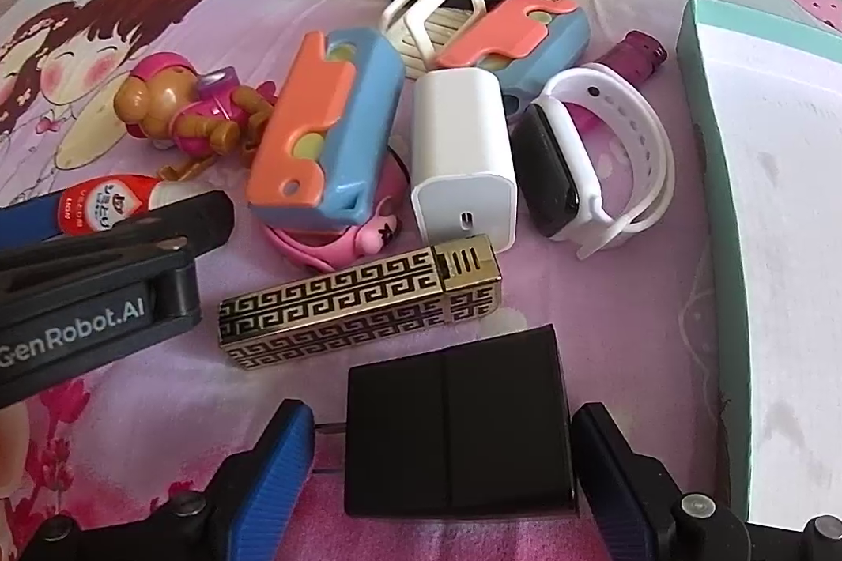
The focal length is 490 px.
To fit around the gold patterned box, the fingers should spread 2.1 cm.
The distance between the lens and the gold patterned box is 12.6 cm.
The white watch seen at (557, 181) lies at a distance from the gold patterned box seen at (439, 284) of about 4.3 cm.
